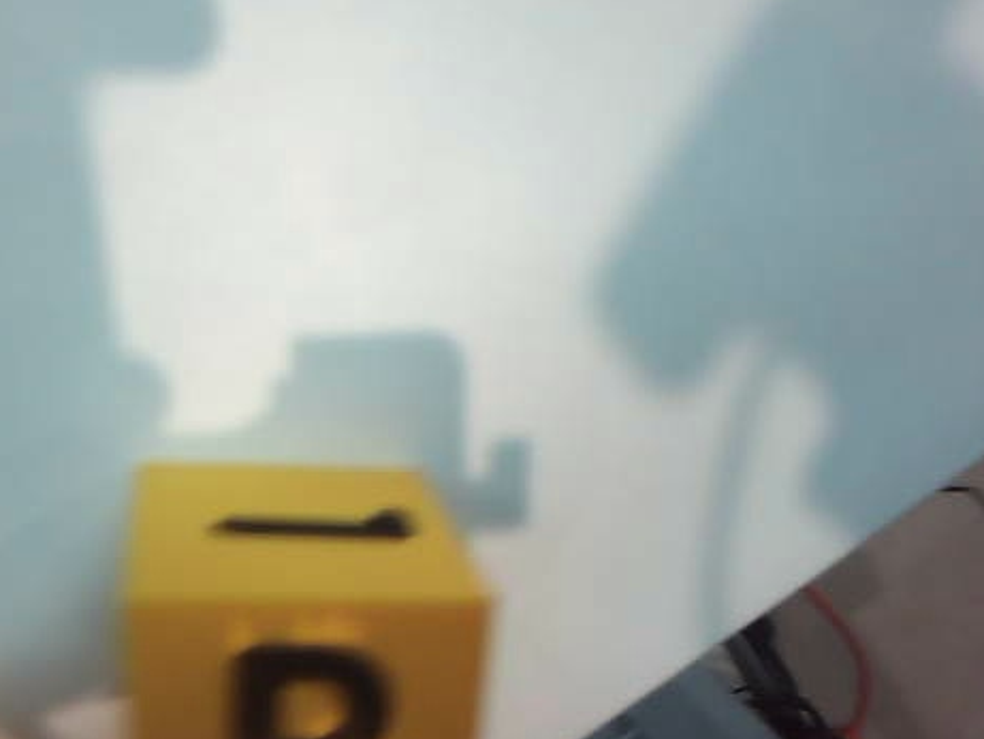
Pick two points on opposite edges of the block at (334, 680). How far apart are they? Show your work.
Real span ≈ 4.8 cm
Edge pixels: (129, 680), (479, 680)
Span in the image = 479 - 129 = 350 px
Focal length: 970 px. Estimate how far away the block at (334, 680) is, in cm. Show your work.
Distance = focal length × real span / span in the image = 970 × 4.8 / 350 = 13.3 cm
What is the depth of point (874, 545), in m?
1.094
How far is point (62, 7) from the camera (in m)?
0.145
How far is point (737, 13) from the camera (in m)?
0.163
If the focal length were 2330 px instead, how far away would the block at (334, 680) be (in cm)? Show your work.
Distance = focal length × real span / span in the image = 2330 × 4.8 / 350 = 32.0 cm
